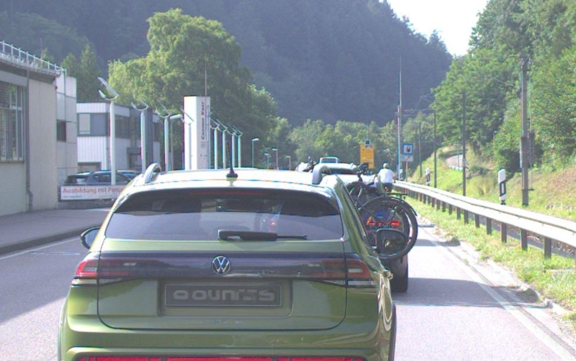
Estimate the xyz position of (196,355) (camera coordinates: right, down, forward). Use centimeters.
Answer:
(-42, 81, 953)

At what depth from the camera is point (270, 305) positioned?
9640 mm

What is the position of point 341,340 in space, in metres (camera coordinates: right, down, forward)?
(0.25, 0.74, 9.60)

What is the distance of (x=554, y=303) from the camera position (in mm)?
23499

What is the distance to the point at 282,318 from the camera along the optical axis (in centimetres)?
957

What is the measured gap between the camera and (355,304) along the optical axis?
9.65m

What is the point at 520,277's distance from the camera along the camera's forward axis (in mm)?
28602

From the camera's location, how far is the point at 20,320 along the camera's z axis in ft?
66.7

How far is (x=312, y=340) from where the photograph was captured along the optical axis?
9.56 metres

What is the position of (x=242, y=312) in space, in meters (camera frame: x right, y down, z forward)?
(-0.21, 0.62, 9.63)

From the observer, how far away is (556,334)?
18874 millimetres

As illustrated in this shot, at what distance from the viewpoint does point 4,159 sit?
5322cm
